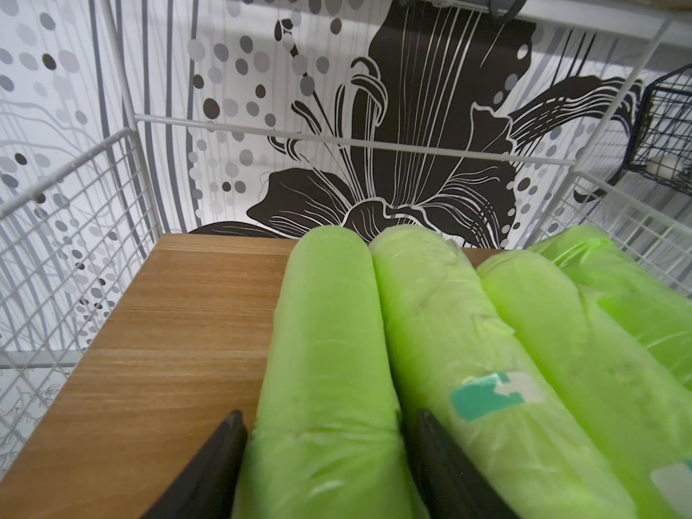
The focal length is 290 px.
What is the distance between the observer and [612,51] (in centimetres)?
28.9

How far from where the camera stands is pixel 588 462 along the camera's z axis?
8.2cm

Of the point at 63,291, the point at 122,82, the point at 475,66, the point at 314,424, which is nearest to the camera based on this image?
the point at 314,424

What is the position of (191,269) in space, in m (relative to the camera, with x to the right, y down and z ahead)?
(-0.100, 0.006, 0.181)

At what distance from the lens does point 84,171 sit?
273 mm

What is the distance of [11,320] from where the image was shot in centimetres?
35.3

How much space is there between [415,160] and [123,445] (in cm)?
32.1

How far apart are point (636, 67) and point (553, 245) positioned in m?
0.26

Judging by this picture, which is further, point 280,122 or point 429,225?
point 429,225

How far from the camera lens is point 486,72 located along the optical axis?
283 millimetres

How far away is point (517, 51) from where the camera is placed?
277 millimetres

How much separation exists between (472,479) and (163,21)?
31.8cm

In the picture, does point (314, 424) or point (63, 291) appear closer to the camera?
point (314, 424)

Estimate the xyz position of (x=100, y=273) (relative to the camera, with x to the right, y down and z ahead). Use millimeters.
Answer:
(-298, 16, 335)

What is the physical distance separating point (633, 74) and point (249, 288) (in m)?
0.41

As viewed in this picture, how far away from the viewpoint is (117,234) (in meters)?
0.31

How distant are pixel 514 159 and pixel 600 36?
4.46 inches

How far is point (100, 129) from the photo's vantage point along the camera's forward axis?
0.25m

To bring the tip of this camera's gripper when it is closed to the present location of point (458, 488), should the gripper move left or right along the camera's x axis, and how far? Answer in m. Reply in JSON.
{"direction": "right", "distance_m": 0.030}

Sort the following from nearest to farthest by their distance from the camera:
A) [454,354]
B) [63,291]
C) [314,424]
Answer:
[314,424], [454,354], [63,291]

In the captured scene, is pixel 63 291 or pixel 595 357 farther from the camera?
pixel 63 291

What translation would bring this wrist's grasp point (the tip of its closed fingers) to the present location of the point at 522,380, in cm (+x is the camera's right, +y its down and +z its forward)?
(6.1, -1.5, 0.1)

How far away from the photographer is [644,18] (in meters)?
0.24

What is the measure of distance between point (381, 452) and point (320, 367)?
1.05 inches

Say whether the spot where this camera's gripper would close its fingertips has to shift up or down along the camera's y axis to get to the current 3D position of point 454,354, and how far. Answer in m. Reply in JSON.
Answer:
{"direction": "up", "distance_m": 0.020}

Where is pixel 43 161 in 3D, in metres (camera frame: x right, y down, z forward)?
(-0.290, -0.087, 0.261)

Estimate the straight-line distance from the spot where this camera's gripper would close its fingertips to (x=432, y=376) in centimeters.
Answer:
3.8
